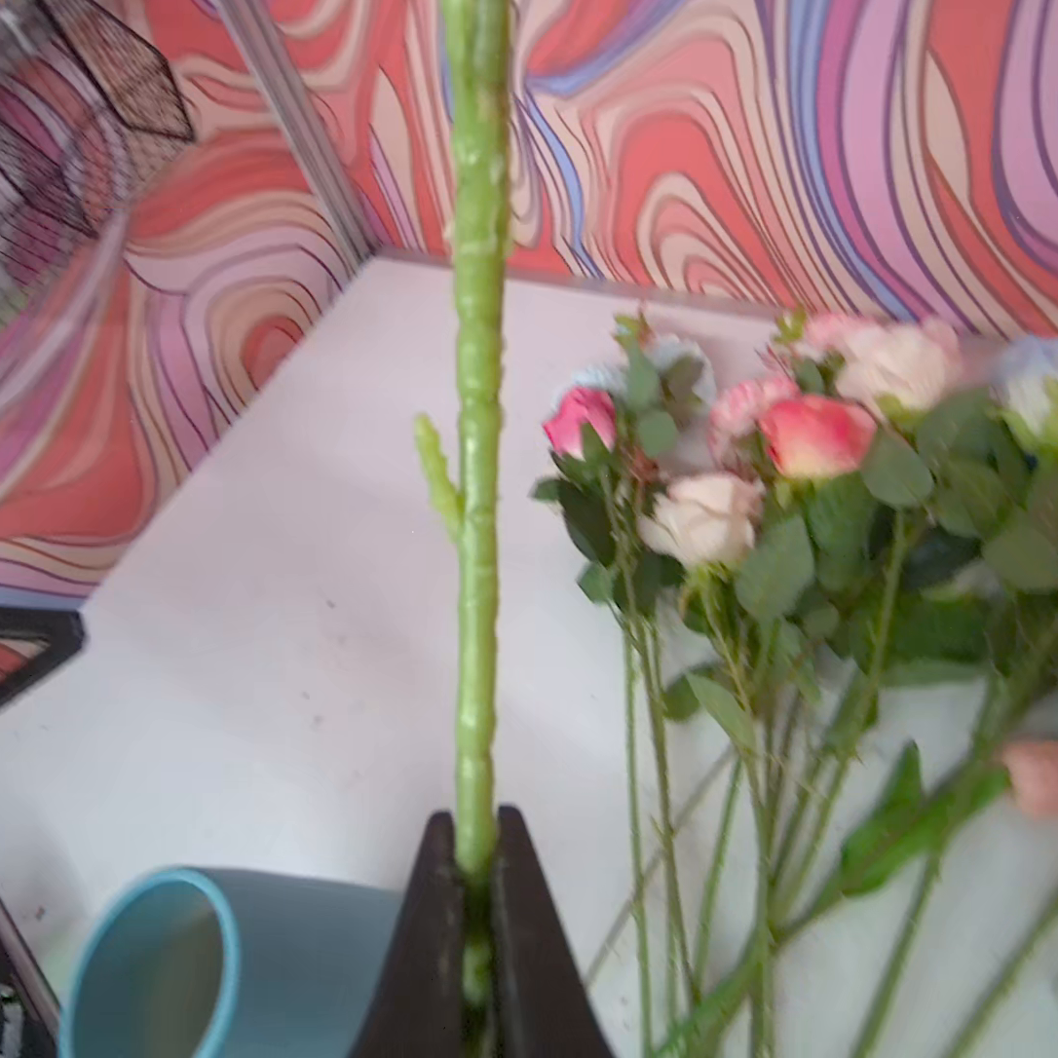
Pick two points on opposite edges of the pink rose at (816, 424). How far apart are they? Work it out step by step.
Real size ≈ 5.3 cm
Opposite edges: (806, 396), (835, 475)
Size in pixels = √((835 - 806)² + (475 - 396)²) = 84 px
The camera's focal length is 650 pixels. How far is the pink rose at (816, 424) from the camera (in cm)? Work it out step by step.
Depth = focal length × real size / size in pixels = 650 × 5.3 / 84 = 41.0 cm
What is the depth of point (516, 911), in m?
0.072
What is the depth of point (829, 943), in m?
0.342
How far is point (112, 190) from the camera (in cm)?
64.5
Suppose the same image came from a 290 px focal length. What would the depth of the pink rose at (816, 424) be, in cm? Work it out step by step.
Depth = focal length × real size / size in pixels = 290 × 5.3 / 84 = 18.3 cm
